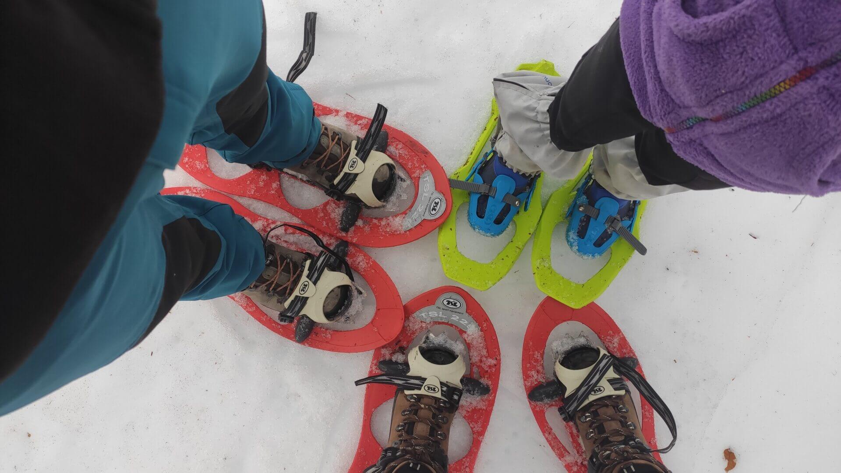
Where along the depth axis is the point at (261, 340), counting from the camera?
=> roughly 92.5cm
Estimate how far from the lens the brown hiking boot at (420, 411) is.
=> roughly 85.0cm
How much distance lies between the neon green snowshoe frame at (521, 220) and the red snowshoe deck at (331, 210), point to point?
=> roughly 36.6cm
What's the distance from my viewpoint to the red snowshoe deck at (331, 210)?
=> roughly 91.7cm
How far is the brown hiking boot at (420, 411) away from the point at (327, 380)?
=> roughly 19.7cm
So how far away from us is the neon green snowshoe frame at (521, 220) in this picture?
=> roughly 88.4cm
